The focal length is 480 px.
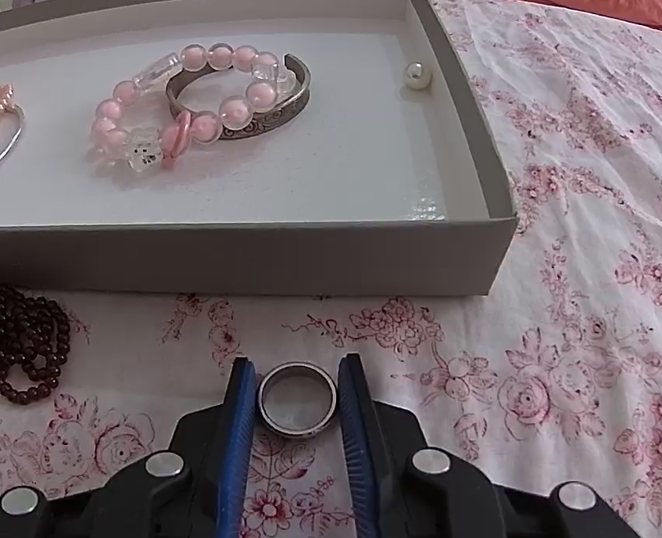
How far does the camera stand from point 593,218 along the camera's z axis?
17.1 centimetres

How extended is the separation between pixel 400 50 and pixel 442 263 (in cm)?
16.0

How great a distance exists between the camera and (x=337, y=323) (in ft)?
0.470

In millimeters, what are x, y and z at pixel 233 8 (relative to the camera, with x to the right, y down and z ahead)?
(-57, -157, 258)

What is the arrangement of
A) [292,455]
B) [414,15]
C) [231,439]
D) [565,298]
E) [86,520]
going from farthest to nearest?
[414,15], [565,298], [292,455], [231,439], [86,520]

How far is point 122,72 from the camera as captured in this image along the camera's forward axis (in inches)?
9.14

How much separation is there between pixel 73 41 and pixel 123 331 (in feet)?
0.759

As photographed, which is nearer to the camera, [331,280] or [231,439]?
[231,439]

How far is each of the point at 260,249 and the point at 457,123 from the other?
0.098 meters

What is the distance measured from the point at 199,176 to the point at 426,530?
0.153 m

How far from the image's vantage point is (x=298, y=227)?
0.389ft

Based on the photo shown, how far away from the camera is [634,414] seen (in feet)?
0.401

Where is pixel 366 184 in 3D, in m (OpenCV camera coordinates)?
(0.013, -0.031, 0.178)

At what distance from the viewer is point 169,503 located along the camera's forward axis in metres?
0.068

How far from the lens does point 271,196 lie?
174mm

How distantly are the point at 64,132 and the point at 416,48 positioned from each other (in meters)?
0.184

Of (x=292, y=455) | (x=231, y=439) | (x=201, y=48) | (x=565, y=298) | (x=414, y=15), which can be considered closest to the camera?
(x=231, y=439)

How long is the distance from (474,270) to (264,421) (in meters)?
0.072

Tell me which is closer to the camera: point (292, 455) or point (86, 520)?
point (86, 520)

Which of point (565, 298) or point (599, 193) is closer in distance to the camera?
point (565, 298)

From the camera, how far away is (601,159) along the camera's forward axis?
19.4cm

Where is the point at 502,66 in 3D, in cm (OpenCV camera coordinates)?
(9.8, -11.2, 24.2)

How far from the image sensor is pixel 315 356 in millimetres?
136
